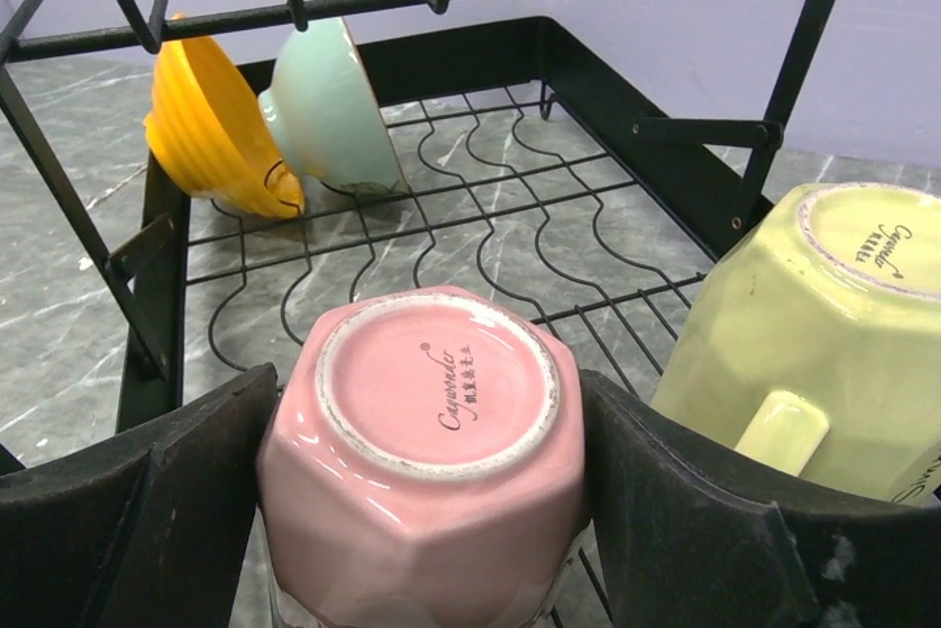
[request] If I rotate the picture 270 degrees clockwise, is the gripper below or above the pale yellow mug at (825, 376)?
[reply] below
[request] If this photo were rotated 90 degrees counterclockwise, would the pink mug at (421, 454) be below or above the pale yellow mug at (825, 376)?
[reply] below
[request] Suppose you stand behind the camera facing the same way. Which shoulder, left or right, is the orange-yellow bowl at (213, 149) closer to?
[reply] left
